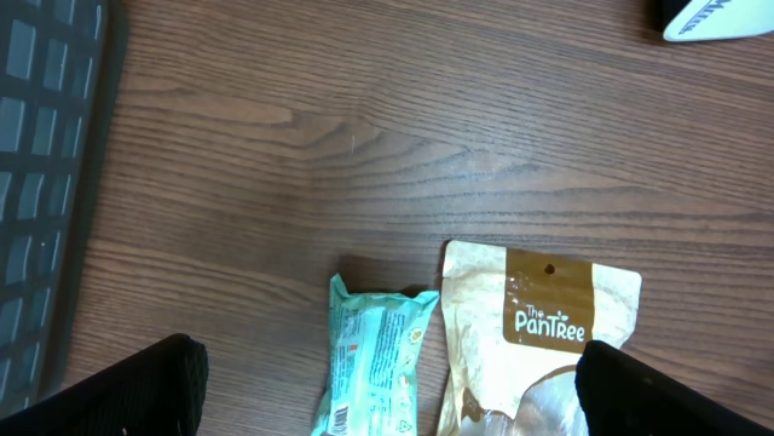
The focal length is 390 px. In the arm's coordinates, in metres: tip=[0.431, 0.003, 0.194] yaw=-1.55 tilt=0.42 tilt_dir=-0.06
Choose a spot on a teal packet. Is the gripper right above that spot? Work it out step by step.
Teal packet: at (377, 321)
Spot straight below the gripper: (378, 253)
Gap right in the image ≈ 0.000 m
Gap up in the image ≈ -0.042 m
Image right, in the arm's axes = (cos(yaw), sin(yaw)) = (cos(-1.55), sin(-1.55)) = (0.021, -1.000)
Image up, in the arm's axes = (-sin(yaw), cos(yaw)) = (1.000, 0.021)
Move = gap right × image right + gap up × image up = 0.000 × (0.021, -1.000) + (-0.042) × (1.000, 0.021) = (-0.042, -0.001) m
New position = tip + move = (0.431, 0.003) + (-0.042, -0.001) = (0.389, 0.002) m
Distance to move = √((-0.042)² + (-0.001)²) = 0.042 m
Lined up (within 0.02 m)? 0.042 ≥ 0.02, so no
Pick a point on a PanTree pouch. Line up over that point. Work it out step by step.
PanTree pouch: at (530, 303)
Spot straight below the gripper: (378, 253)
Gap right in the image ≈ 0.106 m
Gap up in the image ≈ -0.031 m
Image right, in the arm's axes = (cos(yaw), sin(yaw)) = (cos(-1.55), sin(-1.55)) = (0.021, -1.000)
Image up, in the arm's axes = (-sin(yaw), cos(yaw)) = (1.000, 0.021)
Move = gap right × image right + gap up × image up = 0.106 × (0.021, -1.000) + (-0.031) × (1.000, 0.021) = (-0.029, -0.107) m
New position = tip + move = (0.431, 0.003) + (-0.029, -0.107) = (0.402, -0.104) m
Distance to move = √((-0.029)² + (-0.107)²) = 0.111 m
Lined up before the move (within 0.02 m)? 0.111 ≥ 0.02, so no
